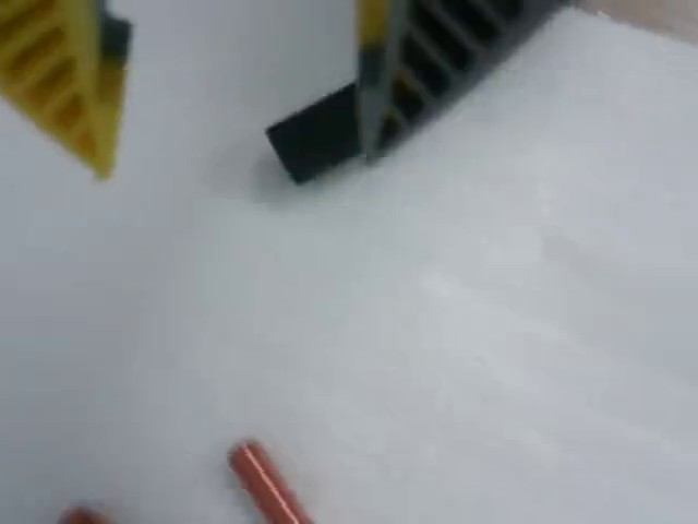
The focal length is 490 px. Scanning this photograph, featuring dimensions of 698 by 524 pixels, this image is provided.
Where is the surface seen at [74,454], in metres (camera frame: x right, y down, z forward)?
(-0.144, 0.109, 0.273)

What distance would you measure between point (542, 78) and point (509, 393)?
0.577 ft

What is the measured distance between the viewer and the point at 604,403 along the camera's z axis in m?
0.295

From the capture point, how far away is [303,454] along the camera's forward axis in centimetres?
28.4

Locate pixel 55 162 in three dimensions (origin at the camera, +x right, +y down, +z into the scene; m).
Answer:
(-0.141, -0.047, 0.249)

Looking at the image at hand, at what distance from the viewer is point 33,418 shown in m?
0.269

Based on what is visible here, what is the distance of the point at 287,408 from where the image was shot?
279 millimetres

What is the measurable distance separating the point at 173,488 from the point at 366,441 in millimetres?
112

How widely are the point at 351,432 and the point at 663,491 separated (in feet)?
0.662

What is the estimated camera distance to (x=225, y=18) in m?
0.245

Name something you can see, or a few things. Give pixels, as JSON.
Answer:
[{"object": "lone sleeve", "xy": [312, 142]}]

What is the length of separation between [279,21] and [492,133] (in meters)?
0.124

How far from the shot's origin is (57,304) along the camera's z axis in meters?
0.260

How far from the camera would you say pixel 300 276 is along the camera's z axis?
0.269 meters

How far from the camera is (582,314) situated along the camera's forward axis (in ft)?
0.938
